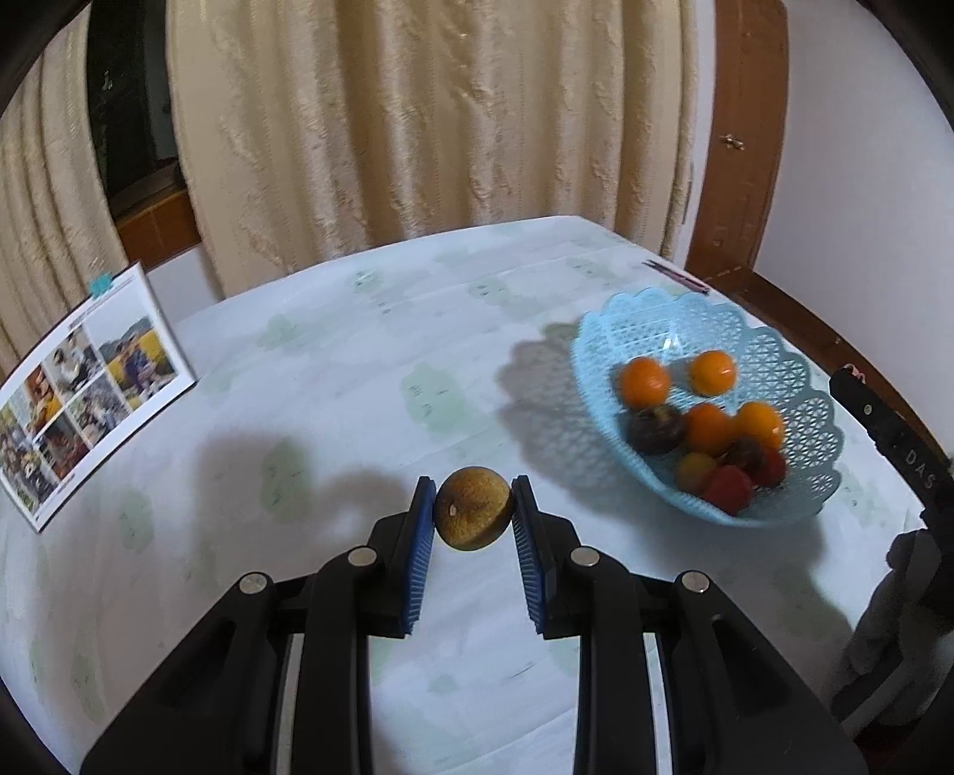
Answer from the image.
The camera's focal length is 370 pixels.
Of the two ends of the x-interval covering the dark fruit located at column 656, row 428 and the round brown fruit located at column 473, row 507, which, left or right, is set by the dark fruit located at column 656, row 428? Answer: Right
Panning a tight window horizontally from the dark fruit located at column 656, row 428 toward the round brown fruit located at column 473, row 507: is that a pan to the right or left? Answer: Left
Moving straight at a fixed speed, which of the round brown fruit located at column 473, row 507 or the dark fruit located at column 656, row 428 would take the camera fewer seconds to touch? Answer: The round brown fruit
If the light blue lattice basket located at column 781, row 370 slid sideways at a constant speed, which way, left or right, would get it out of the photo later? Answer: Left
